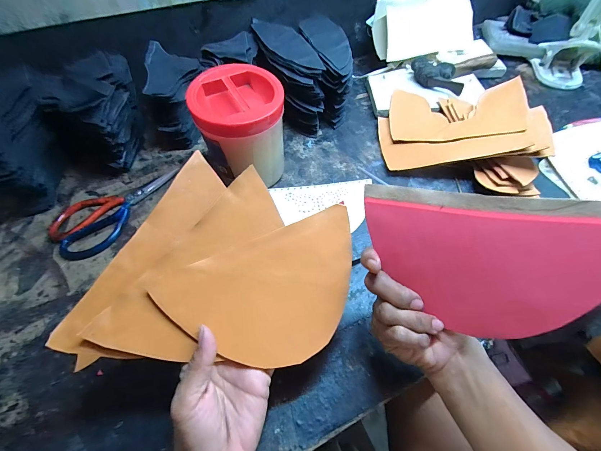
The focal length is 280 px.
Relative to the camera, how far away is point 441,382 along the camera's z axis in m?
0.25

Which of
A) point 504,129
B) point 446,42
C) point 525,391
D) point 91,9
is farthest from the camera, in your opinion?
point 525,391

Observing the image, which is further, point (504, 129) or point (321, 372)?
point (504, 129)

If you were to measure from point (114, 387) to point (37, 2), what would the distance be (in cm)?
58.6

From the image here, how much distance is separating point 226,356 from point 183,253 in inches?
3.78

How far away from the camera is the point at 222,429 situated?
220 millimetres

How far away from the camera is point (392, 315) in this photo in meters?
0.23

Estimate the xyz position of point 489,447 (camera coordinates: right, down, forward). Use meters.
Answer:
(0.160, 0.188, 0.237)

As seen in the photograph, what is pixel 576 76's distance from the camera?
1.931ft

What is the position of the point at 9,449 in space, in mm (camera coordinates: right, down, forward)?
(-272, 209, 261)

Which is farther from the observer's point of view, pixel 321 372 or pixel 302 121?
pixel 302 121

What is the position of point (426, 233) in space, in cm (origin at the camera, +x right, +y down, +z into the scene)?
(10.2, 0.7, 22.7)

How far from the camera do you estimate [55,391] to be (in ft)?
0.95

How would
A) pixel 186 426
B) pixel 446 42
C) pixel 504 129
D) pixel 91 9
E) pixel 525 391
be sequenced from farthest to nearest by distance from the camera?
pixel 525 391, pixel 446 42, pixel 91 9, pixel 504 129, pixel 186 426

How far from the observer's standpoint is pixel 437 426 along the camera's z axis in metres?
0.32

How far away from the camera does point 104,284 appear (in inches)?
9.01

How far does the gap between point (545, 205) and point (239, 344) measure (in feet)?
0.84

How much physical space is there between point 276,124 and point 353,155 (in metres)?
0.17

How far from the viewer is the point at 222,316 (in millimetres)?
243

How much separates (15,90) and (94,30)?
17.4 cm

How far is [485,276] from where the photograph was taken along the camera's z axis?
0.22 meters

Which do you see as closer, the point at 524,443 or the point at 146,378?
the point at 524,443

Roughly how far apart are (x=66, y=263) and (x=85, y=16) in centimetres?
42.4
